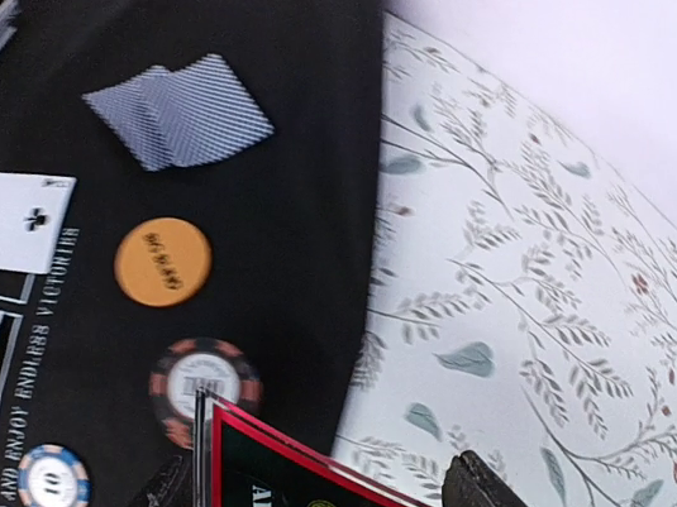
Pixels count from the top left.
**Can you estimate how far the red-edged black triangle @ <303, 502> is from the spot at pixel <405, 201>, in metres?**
0.18 metres.

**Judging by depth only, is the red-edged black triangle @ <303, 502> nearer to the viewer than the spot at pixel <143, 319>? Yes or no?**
Yes.

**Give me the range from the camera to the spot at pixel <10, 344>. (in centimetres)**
18 centimetres.

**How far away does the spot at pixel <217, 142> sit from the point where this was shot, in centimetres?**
24 centimetres.

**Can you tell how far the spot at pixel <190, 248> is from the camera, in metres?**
0.21 metres.

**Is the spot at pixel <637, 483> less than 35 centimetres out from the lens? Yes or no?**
Yes.

